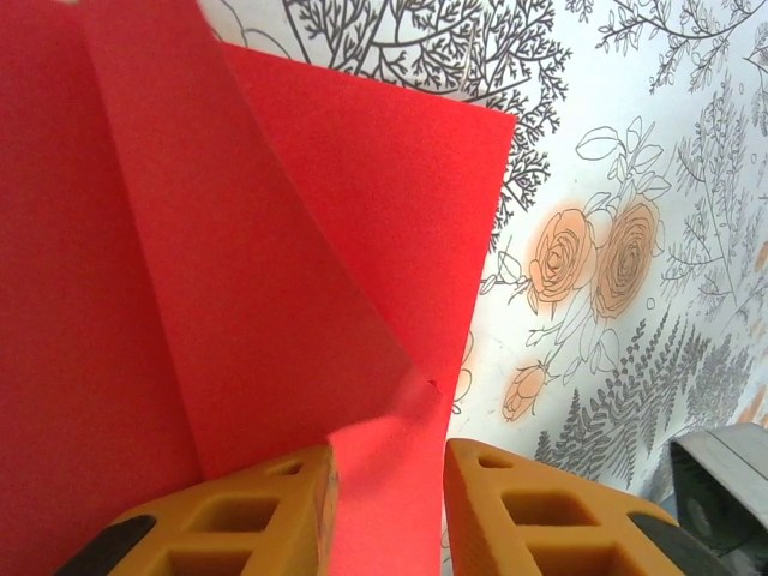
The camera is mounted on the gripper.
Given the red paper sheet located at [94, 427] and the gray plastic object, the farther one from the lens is the gray plastic object.
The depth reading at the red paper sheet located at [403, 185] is 0.083 m.
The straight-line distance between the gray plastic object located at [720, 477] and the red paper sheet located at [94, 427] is 0.139 m.
